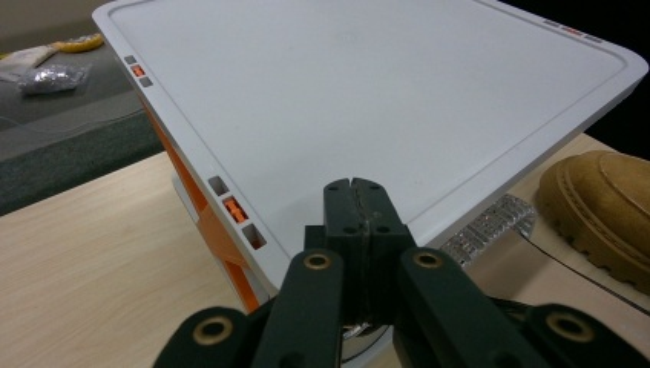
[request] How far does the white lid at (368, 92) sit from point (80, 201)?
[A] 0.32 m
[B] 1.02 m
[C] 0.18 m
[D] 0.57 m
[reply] A
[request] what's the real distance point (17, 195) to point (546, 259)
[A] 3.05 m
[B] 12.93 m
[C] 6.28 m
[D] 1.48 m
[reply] D
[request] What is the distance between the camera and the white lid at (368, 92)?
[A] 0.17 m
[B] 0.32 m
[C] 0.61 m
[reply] A
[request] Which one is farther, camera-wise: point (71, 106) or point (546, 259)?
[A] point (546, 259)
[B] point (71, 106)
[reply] B
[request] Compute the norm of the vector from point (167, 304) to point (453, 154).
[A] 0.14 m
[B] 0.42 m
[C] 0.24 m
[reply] C
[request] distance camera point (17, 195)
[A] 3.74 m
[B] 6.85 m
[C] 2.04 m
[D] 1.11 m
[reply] D
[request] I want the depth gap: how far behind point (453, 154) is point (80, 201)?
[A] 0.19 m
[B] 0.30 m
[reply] A
